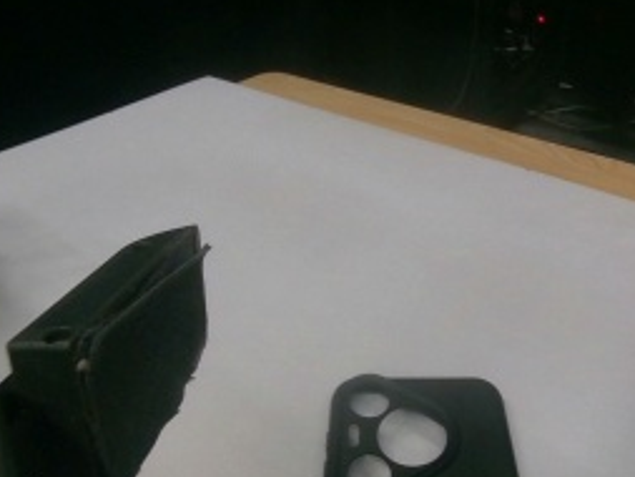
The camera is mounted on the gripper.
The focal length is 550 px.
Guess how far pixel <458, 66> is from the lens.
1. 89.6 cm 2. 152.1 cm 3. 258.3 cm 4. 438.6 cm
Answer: 2.
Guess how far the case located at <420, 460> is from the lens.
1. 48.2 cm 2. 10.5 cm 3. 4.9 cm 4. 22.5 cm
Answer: 4.
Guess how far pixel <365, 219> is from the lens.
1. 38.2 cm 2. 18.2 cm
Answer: 1.
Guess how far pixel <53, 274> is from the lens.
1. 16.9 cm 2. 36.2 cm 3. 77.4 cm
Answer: 2.
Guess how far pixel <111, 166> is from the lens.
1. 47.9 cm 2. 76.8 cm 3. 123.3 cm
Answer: 1.
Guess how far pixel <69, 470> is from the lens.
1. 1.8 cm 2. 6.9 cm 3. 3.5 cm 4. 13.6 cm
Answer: 2.
